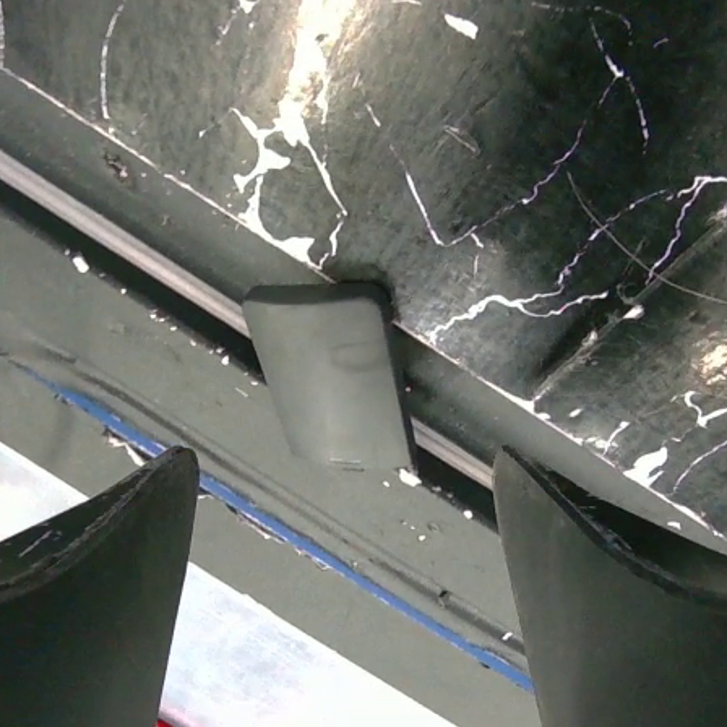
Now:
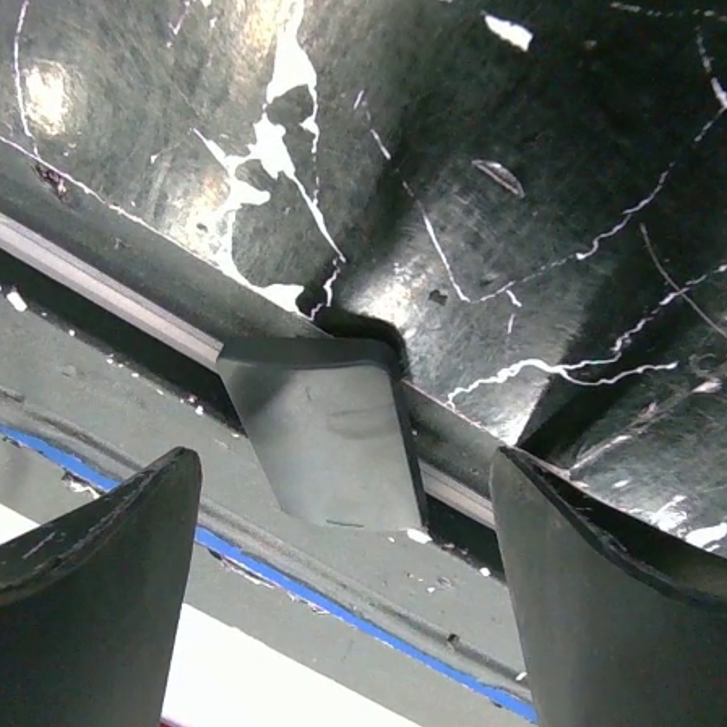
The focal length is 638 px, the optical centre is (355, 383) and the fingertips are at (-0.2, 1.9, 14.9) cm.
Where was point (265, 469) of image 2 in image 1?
[279, 415]
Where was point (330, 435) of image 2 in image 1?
[333, 370]
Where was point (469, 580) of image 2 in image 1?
[455, 525]
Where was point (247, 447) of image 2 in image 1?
[264, 393]
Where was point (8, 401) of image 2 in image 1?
[62, 362]
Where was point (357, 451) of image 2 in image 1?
[356, 387]
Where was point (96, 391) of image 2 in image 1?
[138, 347]
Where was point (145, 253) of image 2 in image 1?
[186, 227]
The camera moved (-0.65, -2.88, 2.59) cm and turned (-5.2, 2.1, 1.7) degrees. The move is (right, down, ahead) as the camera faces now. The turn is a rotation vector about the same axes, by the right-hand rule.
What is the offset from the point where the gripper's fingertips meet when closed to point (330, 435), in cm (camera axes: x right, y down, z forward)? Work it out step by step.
Match in image 1: (333, 370)
Lens distortion: small
Without the rotation = (333, 370) rotated by (5.2, -2.1, -1.7) degrees = (308, 313)
Parallax in y = 313 - 435 = -122 px
Pixels from centre = 313 - 383 = -70 px
Depth = (focal length · move down - pixels from centre · move ahead) / parallax = (638 · (-2.88) - (-70) · 2.59) / (-122) = (-1837.44 - (-181.3)) / (-122) = -1656.14 / (-122) = 13.6 cm
Right of the camera = (x - centre x) · depth / focal length = (330 - 355) · 13.6 / 638 = -0.5 cm
Down from the camera = (y - centre y) · depth / focal length = (435 - 383) · 13.6 / 638 = 1.1 cm
From the fingertips = (right, down, depth) - fingertips = (-0.5, 1.1, 13.6) - (-0.2, 1.9, 14.9) = (-0.3, -0.8, -1.3) cm
Between the fingers? maybe
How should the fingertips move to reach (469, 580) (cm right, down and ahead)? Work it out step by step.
Match in image 1: (455, 525)
Lens distortion: small
Without the rotation = (455, 525) rotated by (5.2, -2.1, -1.7) degrees = (433, 462)
Parallax in y = 462 - 580 = -118 px
Pixels from centre = 462 - 383 = 79 px
Depth = (focal length · move down - pixels from centre · move ahead) / parallax = (638 · (-2.88) - 79 · 2.59) / (-118) = (-1837.44 - 204.61) / (-118) = -2042.05 / (-118) = 17.3 cm
Right of the camera = (x - centre x) · depth / focal length = (469 - 355) · 17.3 / 638 = 3.1 cm
Down from the camera = (y - centre y) · depth / focal length = (580 - 383) · 17.3 / 638 = 5.3 cm
From the fingertips = (right, down, depth) - fingertips = (3.1, 5.3, 17.3) - (-0.2, 1.9, 14.9) = (3.3, 3.4, 2.4) cm
Between the fingers? no
